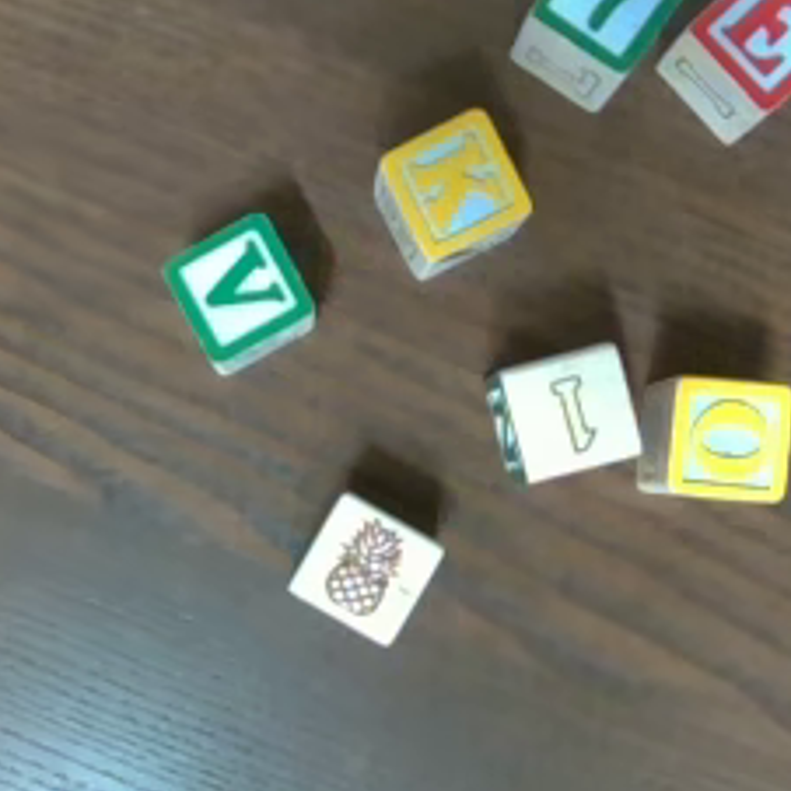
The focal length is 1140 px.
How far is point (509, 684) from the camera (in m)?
0.321
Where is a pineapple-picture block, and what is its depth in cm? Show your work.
Location: (369, 561)
Edge pixels: (315, 539), (418, 598)
Size in pixels = √((418 − 315)² + (598 − 539)²) = 119 px
Real size ≈ 3.0 cm
Distance from the camera = focal length × real size / size in pixels = 1140 × 3.0 / 119 = 28.7 cm
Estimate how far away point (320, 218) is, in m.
0.321
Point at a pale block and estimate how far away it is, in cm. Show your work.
Location: (565, 414)
Edge pixels: (499, 431), (631, 397)
Size in pixels = √((631 − 499)² + (431 − 397)²) = 136 px
Real size ≈ 3.4 cm
Distance from the camera = focal length × real size / size in pixels = 1140 × 3.4 / 136 = 28.5 cm
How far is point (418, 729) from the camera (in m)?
0.322
